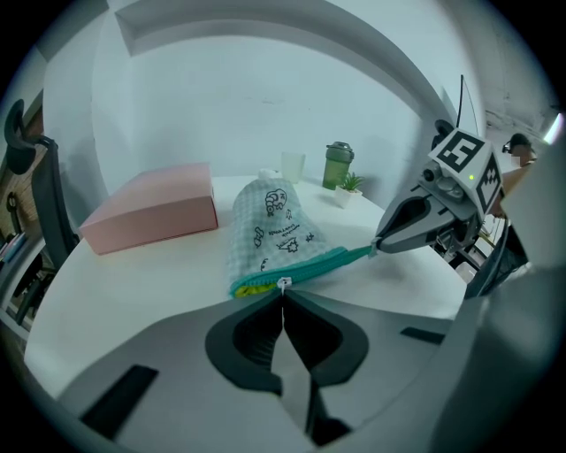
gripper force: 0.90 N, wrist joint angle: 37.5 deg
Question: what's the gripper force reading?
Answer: it's 0.90 N.

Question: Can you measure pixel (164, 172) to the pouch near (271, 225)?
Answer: Approx. 14.2 inches.

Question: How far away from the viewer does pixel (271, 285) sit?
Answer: Approx. 5.0 inches.

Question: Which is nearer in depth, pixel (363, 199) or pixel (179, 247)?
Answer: Pixel (179, 247).

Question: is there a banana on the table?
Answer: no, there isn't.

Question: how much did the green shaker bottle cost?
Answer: i can't tell its price from a photo.

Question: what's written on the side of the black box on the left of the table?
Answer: that box is pink, and no writing shows on it.

